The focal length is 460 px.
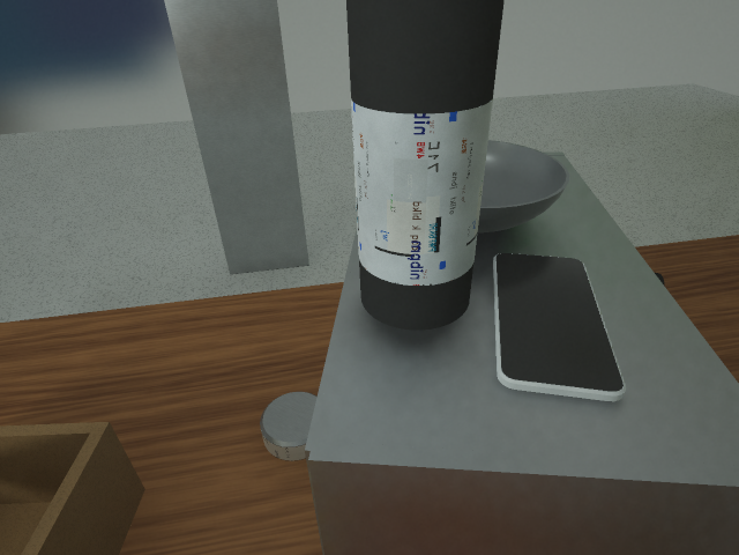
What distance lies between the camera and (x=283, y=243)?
2038 millimetres

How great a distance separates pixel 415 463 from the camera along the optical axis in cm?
24.8

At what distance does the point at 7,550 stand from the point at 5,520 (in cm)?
3.9

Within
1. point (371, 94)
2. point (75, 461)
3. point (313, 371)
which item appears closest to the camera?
point (371, 94)

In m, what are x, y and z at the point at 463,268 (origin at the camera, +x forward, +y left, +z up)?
(0.323, -0.066, 0.006)

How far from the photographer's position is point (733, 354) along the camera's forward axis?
684 mm

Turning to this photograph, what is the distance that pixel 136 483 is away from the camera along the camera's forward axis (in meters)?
0.51

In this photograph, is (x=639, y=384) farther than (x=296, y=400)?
No

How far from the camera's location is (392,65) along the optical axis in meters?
0.24

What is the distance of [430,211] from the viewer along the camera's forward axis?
0.933 ft

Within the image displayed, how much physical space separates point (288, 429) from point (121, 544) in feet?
0.66

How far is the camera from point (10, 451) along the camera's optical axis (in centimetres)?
46.7

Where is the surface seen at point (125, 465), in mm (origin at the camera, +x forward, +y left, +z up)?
(492, 262, -201)

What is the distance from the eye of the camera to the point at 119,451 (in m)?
0.48

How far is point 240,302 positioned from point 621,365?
2.160ft

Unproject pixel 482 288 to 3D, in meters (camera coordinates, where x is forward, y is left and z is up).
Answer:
(0.380, -0.093, -0.009)

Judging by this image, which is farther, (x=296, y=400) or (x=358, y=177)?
(x=296, y=400)

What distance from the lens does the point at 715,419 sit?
0.27 m

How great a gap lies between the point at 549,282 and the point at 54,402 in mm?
670

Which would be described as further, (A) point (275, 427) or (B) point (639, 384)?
(A) point (275, 427)

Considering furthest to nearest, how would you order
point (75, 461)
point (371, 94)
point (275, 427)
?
1. point (275, 427)
2. point (75, 461)
3. point (371, 94)

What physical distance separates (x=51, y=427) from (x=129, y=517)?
0.13m

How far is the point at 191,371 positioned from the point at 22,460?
23.6 cm
